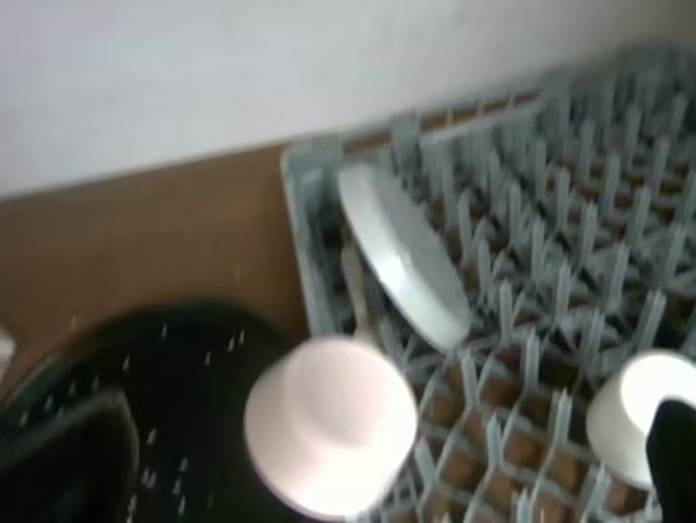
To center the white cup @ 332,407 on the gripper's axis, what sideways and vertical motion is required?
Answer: left: 3.3 centimeters, down: 16.6 centimeters
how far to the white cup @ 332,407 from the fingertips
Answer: around 24.7 centimeters
